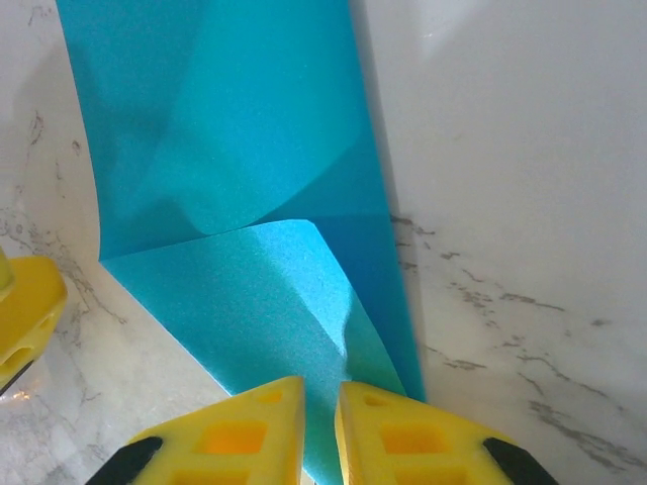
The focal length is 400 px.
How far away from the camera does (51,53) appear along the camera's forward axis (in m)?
0.132

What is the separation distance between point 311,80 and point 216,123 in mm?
29

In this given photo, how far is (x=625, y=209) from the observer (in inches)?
2.42

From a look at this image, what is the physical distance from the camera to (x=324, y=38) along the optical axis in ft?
0.264

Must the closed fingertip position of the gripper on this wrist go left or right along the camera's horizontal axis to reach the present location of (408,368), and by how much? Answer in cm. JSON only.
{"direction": "right", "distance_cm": 1.7}

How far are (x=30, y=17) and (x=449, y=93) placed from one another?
147mm

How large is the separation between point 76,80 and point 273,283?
9.7 cm

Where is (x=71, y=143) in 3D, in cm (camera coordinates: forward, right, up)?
(13.4, -8.6, 3.5)

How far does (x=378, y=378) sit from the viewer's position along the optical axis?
86mm

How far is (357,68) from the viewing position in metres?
0.079

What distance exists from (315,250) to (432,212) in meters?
0.027

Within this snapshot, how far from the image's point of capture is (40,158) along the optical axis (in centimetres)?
14.5

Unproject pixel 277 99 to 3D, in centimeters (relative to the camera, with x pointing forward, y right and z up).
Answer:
(8.8, -1.0, 3.3)

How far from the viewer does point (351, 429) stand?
0.068 meters

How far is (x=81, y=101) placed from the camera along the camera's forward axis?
0.419ft

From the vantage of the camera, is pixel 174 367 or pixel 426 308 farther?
pixel 174 367

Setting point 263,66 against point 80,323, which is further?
point 80,323

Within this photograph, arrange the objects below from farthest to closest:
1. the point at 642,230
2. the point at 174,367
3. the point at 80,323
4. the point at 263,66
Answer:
1. the point at 80,323
2. the point at 174,367
3. the point at 263,66
4. the point at 642,230

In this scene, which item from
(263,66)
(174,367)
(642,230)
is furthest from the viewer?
(174,367)

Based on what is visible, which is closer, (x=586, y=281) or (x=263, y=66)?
(x=586, y=281)

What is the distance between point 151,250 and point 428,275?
0.272 feet

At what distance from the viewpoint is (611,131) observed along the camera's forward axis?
0.200 ft

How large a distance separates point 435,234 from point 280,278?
1.50 inches

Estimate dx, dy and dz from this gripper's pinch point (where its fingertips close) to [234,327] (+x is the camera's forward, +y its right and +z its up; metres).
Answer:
(0.013, -0.024, 0.014)

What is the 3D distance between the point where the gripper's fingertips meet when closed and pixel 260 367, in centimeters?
2.1

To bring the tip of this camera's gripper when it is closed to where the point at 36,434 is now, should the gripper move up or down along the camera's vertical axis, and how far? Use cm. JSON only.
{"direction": "down", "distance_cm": 5.2}

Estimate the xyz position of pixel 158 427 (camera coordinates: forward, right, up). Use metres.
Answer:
(0.068, -0.028, -0.031)
